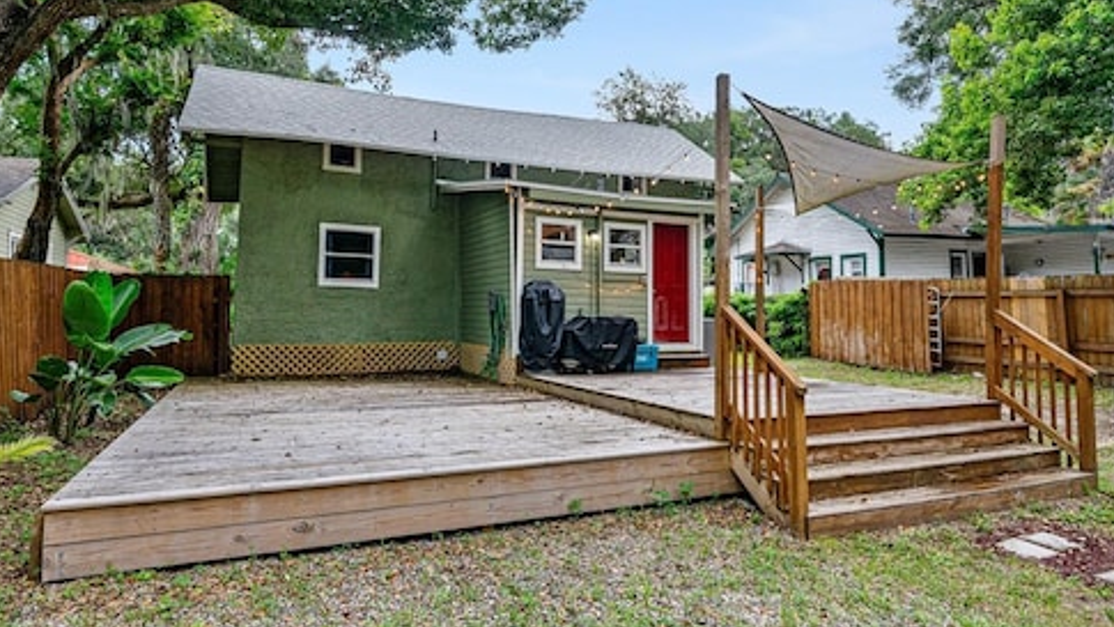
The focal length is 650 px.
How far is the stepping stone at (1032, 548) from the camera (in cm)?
376.8
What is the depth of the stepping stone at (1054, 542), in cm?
391.2
